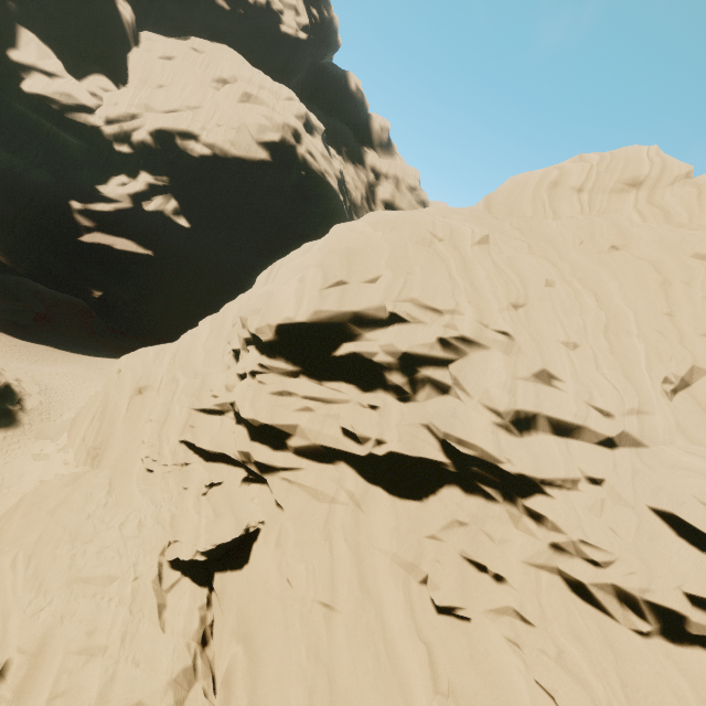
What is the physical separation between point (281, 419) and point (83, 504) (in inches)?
342

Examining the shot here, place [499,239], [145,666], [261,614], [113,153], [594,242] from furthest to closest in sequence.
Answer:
[113,153] → [594,242] → [499,239] → [261,614] → [145,666]

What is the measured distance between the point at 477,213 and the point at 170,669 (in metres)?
25.2

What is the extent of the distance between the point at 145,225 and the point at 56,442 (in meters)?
33.4

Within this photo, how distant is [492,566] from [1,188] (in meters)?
54.3

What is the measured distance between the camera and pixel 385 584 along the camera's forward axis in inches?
508

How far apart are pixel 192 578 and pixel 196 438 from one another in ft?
20.9

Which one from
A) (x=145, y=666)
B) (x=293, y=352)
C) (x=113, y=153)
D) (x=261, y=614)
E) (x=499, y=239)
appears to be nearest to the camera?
(x=145, y=666)

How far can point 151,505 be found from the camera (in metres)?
15.4

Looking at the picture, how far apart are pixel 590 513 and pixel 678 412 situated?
5753 millimetres

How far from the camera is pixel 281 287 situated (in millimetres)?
16828

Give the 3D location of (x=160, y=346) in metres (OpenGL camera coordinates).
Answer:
(-15.06, 0.47, -27.62)

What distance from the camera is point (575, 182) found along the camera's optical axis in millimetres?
21688

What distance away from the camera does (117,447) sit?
19844 millimetres

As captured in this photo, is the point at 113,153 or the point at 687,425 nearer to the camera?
the point at 687,425

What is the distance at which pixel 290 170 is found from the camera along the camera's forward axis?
50.9 metres

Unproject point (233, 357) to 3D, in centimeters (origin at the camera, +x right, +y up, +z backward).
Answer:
(-697, -29, -2055)

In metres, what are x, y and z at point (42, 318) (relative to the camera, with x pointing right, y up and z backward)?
(-38.07, 4.26, -43.28)

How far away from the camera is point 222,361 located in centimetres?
2262

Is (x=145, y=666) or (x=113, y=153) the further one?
(x=113, y=153)

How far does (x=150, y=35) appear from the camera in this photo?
47625 millimetres

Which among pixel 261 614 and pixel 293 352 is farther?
pixel 293 352

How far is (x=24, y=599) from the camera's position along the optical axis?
1045 cm
